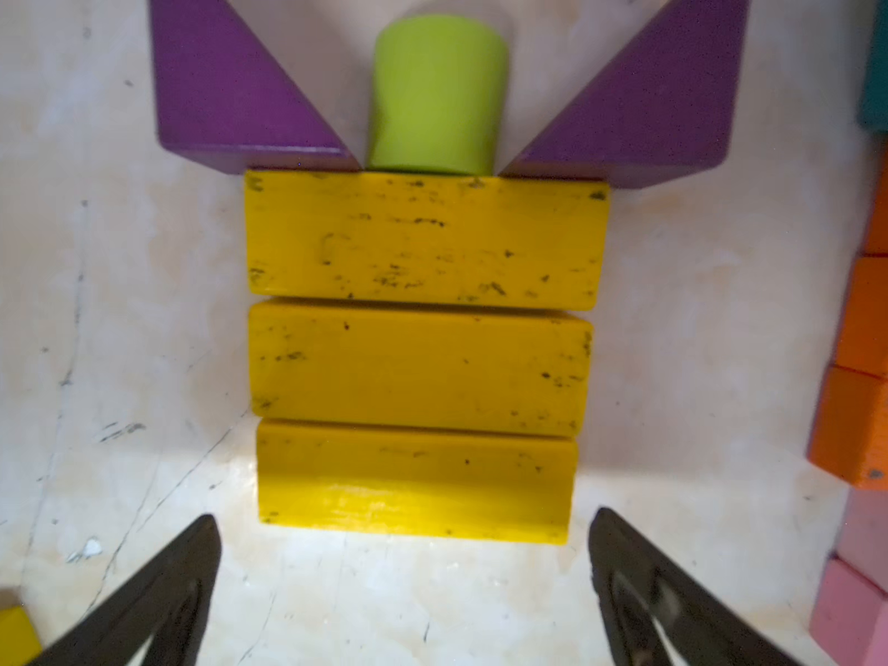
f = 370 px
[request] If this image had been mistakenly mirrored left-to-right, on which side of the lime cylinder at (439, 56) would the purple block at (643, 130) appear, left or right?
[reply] Left
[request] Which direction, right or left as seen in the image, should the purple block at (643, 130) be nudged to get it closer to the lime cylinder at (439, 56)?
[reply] Left
